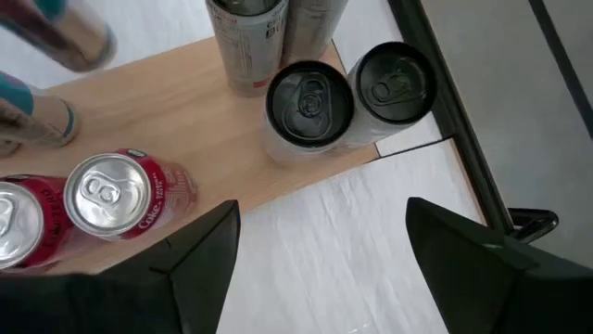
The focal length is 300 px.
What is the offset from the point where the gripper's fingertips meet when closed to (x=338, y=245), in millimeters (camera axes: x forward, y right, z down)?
(262, 44, 78)

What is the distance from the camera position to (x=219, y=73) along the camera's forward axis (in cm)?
33.1

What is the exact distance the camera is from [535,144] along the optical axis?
4.305ft

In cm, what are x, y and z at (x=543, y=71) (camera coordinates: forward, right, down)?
(135.6, 113.7, -43.6)

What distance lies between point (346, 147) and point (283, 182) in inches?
3.32

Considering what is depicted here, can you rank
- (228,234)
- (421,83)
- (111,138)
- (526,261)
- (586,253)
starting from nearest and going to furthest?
(526,261) → (228,234) → (421,83) → (111,138) → (586,253)

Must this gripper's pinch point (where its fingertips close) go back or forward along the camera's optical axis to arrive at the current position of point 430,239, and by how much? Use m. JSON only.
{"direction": "back", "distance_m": 0.018}

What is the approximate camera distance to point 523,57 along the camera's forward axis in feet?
4.432

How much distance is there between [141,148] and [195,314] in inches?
11.35

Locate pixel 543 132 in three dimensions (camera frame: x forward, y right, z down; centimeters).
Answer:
(132.4, 111.0, -15.6)

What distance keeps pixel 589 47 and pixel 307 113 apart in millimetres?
1909

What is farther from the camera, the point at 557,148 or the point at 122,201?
the point at 557,148

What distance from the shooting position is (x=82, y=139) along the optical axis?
31.0cm

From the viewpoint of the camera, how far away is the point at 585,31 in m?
1.402

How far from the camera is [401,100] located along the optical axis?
7.27 inches

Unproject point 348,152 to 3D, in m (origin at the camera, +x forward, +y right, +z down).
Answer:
(0.312, 0.056, -0.015)

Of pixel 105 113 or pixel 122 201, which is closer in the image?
pixel 122 201

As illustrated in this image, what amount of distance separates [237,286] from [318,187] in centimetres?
15.2

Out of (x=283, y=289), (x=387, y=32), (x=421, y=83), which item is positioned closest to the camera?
(x=421, y=83)

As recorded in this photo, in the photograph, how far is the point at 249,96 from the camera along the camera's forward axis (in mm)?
331

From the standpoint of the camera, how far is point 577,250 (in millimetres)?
1285

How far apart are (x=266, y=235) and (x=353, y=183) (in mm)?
127

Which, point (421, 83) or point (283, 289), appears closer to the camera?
point (421, 83)

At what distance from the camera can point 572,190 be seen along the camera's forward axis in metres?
1.309

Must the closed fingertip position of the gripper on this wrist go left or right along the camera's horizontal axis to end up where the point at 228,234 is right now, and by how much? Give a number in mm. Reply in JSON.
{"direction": "left", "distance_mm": 30}

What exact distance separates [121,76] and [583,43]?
6.344 feet

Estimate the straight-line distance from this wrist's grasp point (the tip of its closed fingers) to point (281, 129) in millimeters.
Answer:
80
